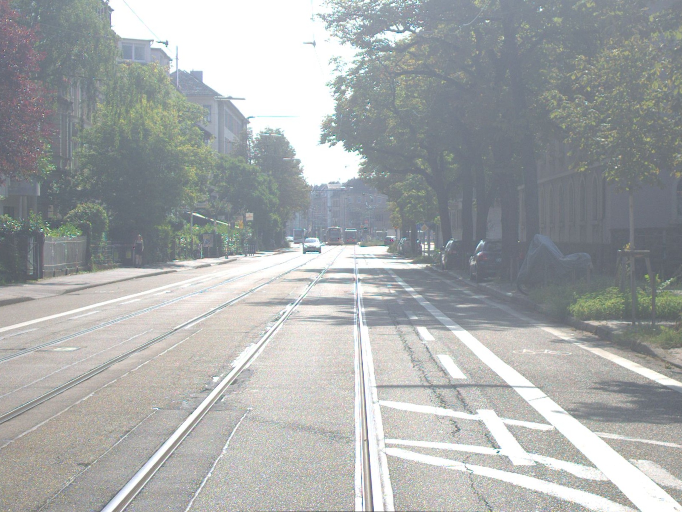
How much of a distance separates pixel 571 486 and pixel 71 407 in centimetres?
568

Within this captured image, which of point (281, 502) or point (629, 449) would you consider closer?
point (281, 502)

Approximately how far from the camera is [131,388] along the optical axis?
14.8m

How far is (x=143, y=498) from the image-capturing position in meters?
8.81

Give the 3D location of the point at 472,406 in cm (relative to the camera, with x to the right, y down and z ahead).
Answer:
(120, 137, 1339)

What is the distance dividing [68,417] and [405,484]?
431 centimetres

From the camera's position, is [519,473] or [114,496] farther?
[519,473]

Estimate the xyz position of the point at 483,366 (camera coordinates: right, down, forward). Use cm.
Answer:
(171, 132, 1756)

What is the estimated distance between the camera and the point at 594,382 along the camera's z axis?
15922 mm

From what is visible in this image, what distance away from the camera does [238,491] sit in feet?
29.0

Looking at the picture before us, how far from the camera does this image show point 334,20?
44.7 metres

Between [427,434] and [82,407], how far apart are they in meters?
3.47

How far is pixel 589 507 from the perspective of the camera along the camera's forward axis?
8.32 m

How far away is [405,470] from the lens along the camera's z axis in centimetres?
970

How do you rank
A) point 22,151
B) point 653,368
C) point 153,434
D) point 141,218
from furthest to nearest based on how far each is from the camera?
point 141,218 → point 22,151 → point 653,368 → point 153,434

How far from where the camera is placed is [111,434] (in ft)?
37.2

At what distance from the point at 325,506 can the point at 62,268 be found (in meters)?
45.3

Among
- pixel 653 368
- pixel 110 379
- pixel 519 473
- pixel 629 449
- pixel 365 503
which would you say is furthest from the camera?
pixel 653 368

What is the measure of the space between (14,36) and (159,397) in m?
25.4

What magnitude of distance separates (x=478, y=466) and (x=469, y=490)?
92cm

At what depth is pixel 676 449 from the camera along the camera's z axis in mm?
10785

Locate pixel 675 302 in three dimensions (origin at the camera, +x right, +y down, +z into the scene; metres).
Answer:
(5.90, 0.81, 25.75)

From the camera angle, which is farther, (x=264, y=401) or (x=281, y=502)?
(x=264, y=401)
